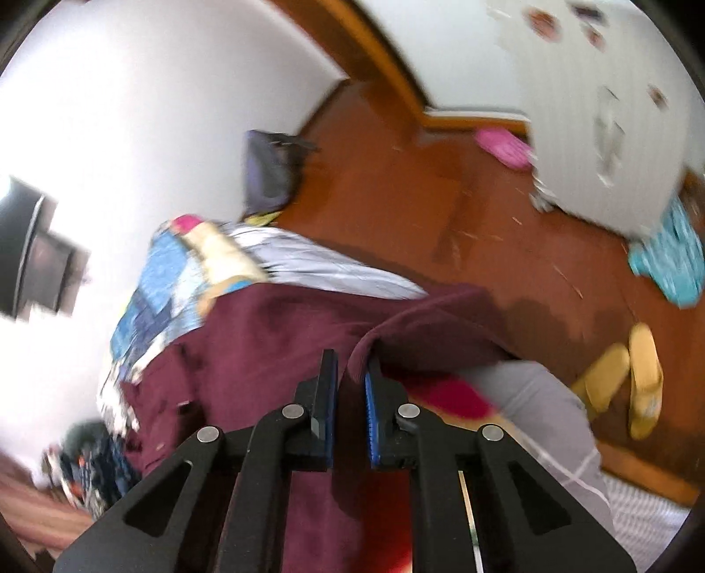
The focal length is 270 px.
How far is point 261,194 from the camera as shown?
1.284 m

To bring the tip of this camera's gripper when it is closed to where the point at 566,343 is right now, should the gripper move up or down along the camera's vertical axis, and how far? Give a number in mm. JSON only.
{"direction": "down", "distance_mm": 81}

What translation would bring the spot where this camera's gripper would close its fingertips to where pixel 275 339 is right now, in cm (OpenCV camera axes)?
(-5.8, 0.2, 9.2)

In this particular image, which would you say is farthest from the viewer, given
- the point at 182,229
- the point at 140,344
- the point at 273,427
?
the point at 182,229

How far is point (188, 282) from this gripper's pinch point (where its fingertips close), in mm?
582

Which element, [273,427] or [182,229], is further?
[182,229]

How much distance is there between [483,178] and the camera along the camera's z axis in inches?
28.19

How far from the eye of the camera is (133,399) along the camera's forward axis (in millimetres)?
300

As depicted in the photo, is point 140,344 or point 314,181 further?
point 314,181

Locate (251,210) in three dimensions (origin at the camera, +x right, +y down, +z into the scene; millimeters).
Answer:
(-505, -452, 1382)

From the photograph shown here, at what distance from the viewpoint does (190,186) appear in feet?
4.158

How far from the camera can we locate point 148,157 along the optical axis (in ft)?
3.385

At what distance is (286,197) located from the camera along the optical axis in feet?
4.292

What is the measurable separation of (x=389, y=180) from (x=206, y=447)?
104.5 centimetres

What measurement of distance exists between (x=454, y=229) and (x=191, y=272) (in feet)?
2.397

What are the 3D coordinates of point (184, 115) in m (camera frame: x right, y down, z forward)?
(-0.875, -0.978, 1.066)

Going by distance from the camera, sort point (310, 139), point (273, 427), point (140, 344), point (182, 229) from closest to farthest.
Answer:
1. point (273, 427)
2. point (140, 344)
3. point (182, 229)
4. point (310, 139)

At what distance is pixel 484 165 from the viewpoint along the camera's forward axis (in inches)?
28.47

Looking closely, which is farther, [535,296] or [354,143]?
[354,143]

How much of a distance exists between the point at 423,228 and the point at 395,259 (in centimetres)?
13.4

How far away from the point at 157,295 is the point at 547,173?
3.363 feet

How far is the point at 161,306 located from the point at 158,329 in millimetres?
81

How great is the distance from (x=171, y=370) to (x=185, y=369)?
0.035 m

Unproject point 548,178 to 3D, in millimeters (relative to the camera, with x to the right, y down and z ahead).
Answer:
(453, -254, 435)

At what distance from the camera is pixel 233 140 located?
132.2 cm

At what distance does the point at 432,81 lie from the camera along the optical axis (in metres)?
0.681

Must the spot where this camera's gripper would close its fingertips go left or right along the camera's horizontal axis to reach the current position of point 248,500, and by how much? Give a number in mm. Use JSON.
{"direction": "left", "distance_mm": 22}
